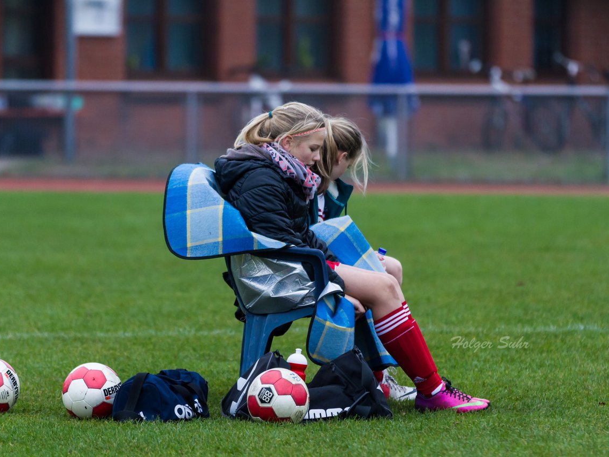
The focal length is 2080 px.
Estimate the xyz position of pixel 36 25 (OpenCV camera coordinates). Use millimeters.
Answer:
(-5874, -4450, 45572)

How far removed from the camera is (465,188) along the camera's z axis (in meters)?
32.8

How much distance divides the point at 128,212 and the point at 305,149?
56.1 feet

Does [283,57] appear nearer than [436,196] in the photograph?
No

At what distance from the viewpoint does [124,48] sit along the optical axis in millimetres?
45028

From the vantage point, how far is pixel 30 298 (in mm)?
14623

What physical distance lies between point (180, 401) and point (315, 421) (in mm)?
574

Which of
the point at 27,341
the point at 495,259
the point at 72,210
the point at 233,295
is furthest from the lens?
the point at 72,210

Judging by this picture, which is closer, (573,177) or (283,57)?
(573,177)

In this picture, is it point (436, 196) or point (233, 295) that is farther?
point (436, 196)

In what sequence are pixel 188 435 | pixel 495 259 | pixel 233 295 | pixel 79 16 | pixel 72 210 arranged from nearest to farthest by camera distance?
1. pixel 188 435
2. pixel 233 295
3. pixel 495 259
4. pixel 72 210
5. pixel 79 16

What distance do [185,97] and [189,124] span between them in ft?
1.45

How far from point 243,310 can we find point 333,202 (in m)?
1.37

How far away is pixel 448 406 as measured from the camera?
867 cm

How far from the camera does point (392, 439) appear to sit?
771 centimetres

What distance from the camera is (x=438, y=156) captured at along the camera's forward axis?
33.3 meters

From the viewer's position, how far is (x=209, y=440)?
768 centimetres

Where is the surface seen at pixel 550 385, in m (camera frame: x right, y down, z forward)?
(1.14, 0.72, 9.56)

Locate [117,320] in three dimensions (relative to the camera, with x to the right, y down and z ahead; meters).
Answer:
(-1.18, 0.58, 13.13)

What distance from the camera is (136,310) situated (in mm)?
13789

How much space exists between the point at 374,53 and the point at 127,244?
1867 centimetres

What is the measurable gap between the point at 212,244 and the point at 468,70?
4037 cm

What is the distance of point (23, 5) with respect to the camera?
45199mm
